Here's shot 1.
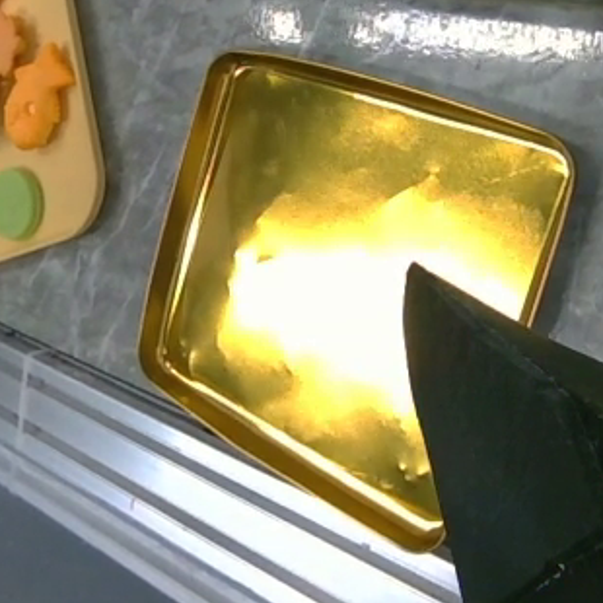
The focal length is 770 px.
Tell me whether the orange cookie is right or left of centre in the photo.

Left

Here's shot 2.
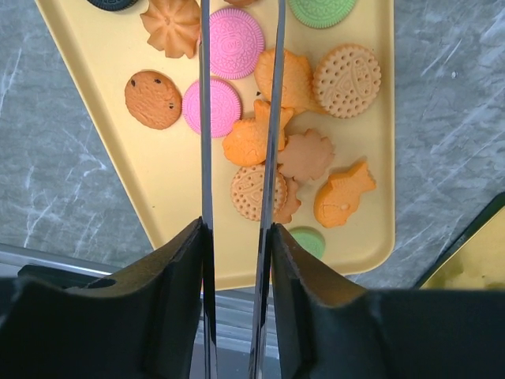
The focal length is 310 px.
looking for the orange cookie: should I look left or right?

Right

